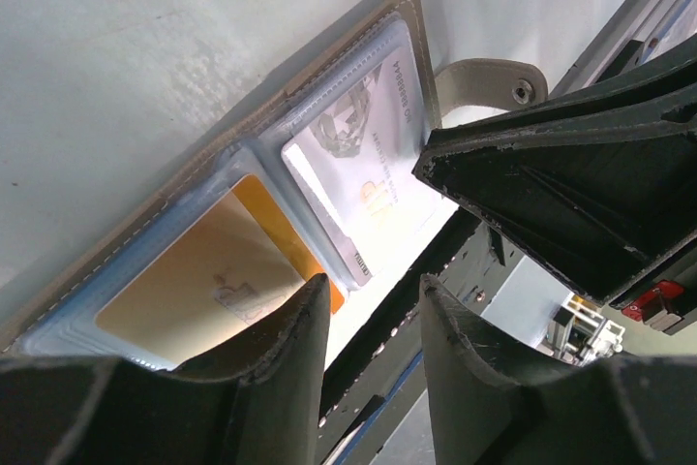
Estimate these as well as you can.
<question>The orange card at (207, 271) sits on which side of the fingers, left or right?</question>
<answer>left</answer>
